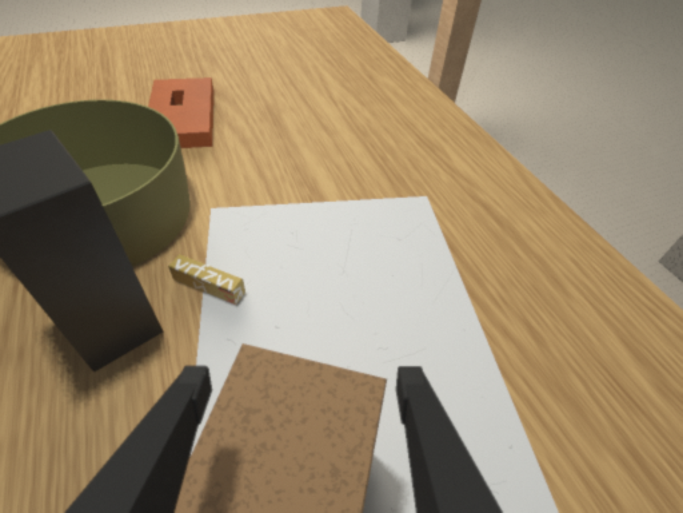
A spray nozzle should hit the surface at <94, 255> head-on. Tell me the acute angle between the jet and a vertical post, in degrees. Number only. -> 90
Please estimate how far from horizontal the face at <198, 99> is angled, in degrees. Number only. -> 0
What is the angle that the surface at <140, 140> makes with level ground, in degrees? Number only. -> 86
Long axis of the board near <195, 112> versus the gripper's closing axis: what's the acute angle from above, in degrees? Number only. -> 80
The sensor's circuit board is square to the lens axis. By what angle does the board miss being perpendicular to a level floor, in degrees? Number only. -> 48
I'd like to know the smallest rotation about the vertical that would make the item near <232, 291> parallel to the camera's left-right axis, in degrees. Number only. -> 23
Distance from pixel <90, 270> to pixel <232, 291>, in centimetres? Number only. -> 9.7
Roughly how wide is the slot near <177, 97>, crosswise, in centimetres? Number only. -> 1.3
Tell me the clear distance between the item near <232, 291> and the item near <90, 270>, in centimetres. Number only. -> 2.7
